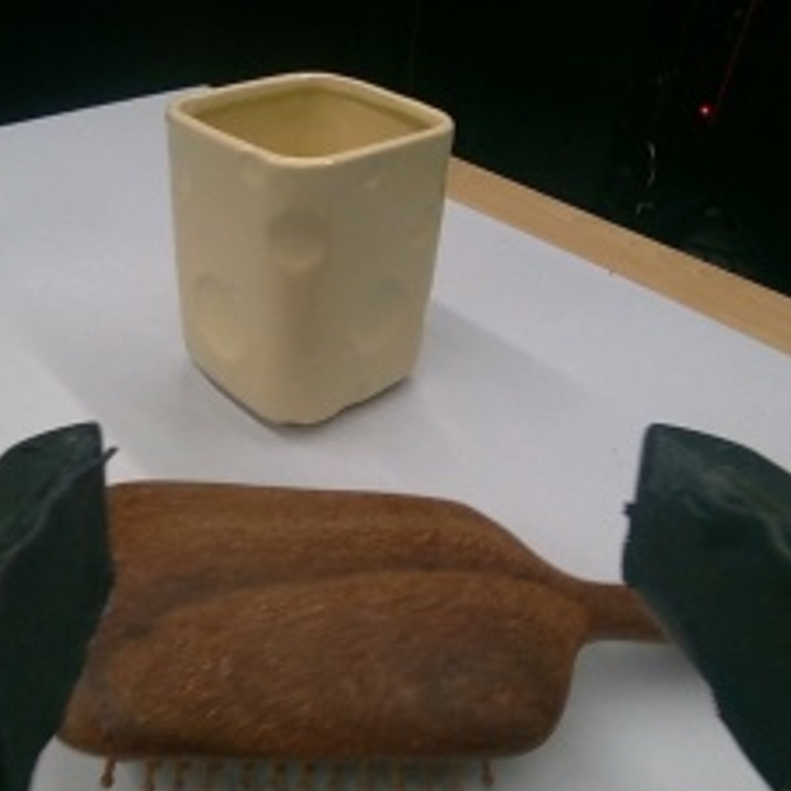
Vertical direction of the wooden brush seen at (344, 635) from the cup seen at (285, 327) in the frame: down
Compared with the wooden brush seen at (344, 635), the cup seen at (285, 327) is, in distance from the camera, farther.
